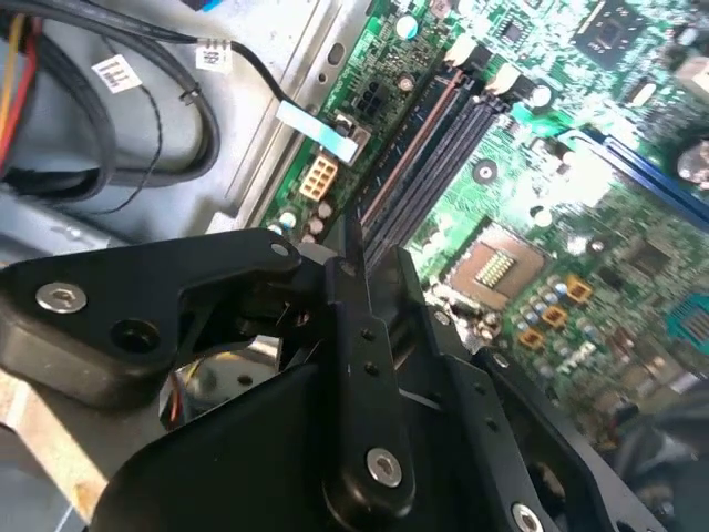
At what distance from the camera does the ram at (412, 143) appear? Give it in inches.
7 inches

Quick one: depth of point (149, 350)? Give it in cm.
7 centimeters

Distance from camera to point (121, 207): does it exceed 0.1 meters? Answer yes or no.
yes

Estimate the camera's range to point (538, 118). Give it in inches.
8 inches

